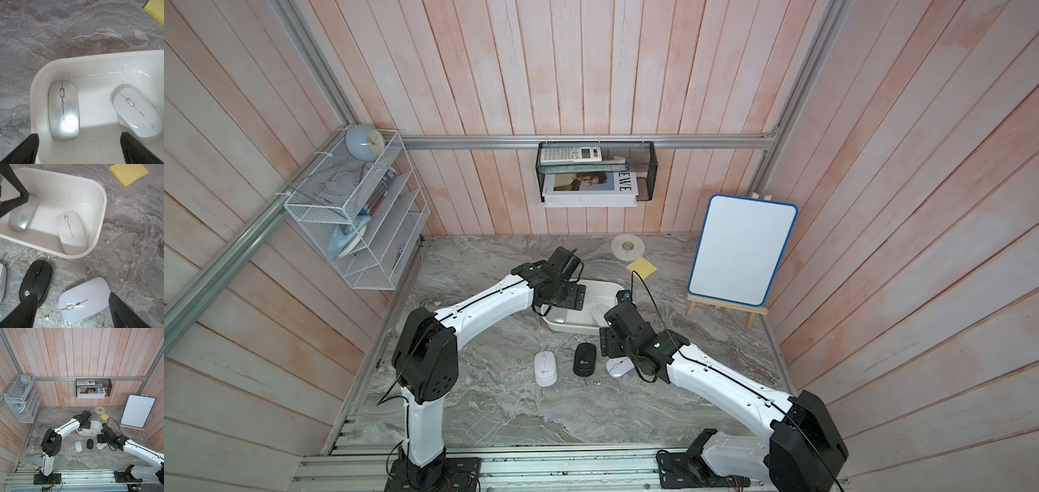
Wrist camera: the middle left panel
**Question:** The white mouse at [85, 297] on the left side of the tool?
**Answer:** No

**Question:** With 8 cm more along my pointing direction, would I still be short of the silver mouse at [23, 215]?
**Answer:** Yes

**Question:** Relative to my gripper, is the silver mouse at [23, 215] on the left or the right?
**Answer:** Left

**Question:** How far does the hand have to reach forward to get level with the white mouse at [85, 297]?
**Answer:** Approx. 5.9 cm

